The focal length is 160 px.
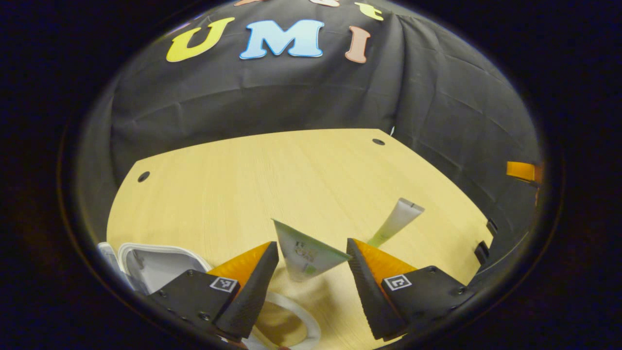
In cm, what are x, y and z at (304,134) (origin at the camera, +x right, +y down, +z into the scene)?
(-2.3, -20.3, 61.9)

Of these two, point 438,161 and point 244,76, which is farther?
point 438,161

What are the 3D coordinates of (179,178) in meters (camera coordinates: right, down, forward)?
(-0.391, 0.003, 0.343)

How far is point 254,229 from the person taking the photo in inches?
10.62

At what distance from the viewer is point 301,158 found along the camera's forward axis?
477 mm

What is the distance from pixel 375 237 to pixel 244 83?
890mm

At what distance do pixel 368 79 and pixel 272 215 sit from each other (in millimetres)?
1028

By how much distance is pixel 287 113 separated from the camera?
0.782m

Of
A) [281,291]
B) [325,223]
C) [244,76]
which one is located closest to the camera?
[281,291]

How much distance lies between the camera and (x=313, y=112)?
82.0 centimetres

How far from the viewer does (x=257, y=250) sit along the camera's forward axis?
0.120 metres

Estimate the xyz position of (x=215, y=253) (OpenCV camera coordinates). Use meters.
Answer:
(-0.174, 0.157, 0.214)

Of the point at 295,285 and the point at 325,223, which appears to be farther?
the point at 325,223

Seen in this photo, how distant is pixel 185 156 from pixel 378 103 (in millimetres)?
1129

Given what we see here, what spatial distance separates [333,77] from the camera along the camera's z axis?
0.724m

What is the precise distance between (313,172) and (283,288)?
0.328 meters

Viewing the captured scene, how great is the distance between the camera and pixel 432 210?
333mm

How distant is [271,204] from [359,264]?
0.257 metres

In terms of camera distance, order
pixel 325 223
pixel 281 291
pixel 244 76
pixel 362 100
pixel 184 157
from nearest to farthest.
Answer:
pixel 281 291
pixel 325 223
pixel 184 157
pixel 244 76
pixel 362 100

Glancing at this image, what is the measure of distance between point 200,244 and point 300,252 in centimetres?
23.8

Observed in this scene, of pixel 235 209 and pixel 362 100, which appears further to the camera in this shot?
pixel 362 100

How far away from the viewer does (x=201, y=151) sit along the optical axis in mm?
472

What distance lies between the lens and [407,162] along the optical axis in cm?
52.6
